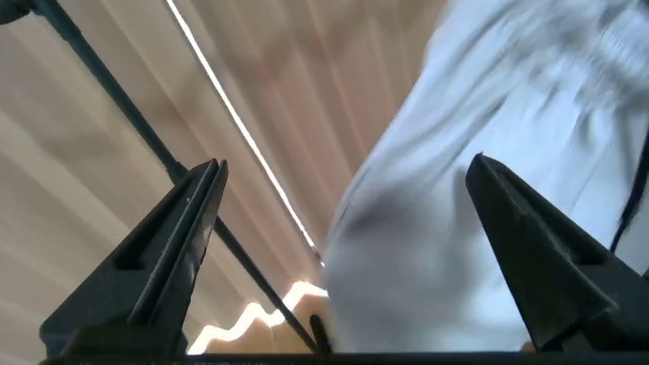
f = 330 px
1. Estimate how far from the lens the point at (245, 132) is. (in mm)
About 795 millimeters.
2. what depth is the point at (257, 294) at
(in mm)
Close to 1104 millimeters.
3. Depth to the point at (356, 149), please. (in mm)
921 millimeters.
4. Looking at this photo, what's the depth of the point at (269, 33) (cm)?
Roughly 70.7 centimeters from the viewpoint.
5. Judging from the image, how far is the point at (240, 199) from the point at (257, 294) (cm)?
That's roughly 39.6 centimeters.
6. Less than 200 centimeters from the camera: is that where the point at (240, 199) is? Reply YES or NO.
YES
